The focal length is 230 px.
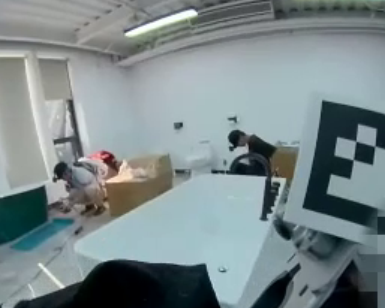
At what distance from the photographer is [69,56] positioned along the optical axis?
154.92 inches

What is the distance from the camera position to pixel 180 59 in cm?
476.4

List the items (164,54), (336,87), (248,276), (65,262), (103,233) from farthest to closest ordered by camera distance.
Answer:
(164,54) → (336,87) → (65,262) → (103,233) → (248,276)

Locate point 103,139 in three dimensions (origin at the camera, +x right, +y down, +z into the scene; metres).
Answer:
(-1.783, -0.358, 4.553)

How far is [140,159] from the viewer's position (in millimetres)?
3034

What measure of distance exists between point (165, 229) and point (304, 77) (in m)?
3.848

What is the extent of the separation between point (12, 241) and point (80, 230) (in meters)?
0.902

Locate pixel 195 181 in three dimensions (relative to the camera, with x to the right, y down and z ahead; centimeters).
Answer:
(2.6, 21.3, 180.8)

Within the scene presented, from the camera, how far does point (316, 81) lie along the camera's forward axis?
3.911 m

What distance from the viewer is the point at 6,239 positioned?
2025mm

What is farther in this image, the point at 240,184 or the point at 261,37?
the point at 261,37

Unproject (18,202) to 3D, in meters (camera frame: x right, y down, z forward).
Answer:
(-2.080, 0.460, 2.206)

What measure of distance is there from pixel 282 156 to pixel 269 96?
126.6cm

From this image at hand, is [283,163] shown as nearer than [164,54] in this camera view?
Yes

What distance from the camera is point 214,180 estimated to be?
180.0cm

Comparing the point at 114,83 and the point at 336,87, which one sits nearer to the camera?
the point at 336,87

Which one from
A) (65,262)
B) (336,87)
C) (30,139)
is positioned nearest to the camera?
(65,262)

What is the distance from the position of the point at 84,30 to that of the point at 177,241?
3885mm

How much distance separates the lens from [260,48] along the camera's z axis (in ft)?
13.711

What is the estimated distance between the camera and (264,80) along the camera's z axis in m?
4.246

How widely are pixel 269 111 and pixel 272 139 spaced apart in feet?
1.672

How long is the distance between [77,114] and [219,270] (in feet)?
12.975

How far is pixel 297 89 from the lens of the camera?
4053 mm
